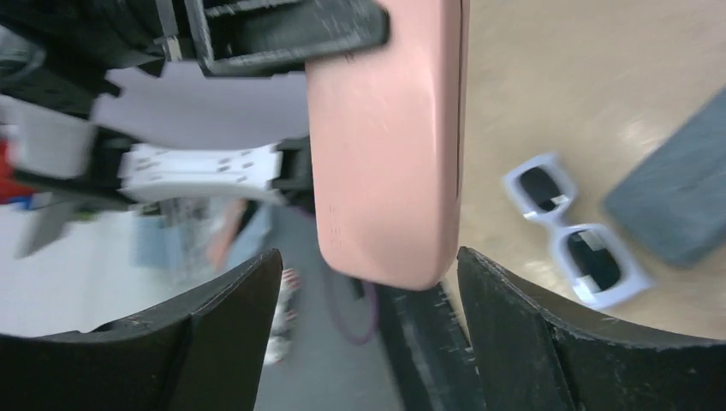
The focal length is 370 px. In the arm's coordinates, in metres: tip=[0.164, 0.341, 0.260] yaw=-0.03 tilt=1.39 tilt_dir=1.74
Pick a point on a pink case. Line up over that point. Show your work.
Pink case: pixel (386, 98)
Spot straight below the gripper: (416, 290)
Error right in the image ≈ 0.028 m, ignoring height (the point only appears left of the landing spot because of the viewpoint)
Error up in the image ≈ 0.066 m
Image right, in the arm's axes = (cos(yaw), sin(yaw)) = (cos(-0.03), sin(-0.03)) = (1.000, -0.030)
Image up, in the arm's axes = (-sin(yaw), cos(yaw)) = (0.030, 1.000)
Move = error right × image right + error up × image up = 0.028 × (1.000, -0.030) + 0.066 × (0.030, 1.000) = (0.030, 0.065) m
Target = tip + move = (0.164, 0.341) + (0.030, 0.065) = (0.194, 0.406) m
Length of the move = √(0.030² + 0.065²) = 0.072 m
Lined up before the move (within 0.02 m)? 0.072 ≥ 0.02, so no
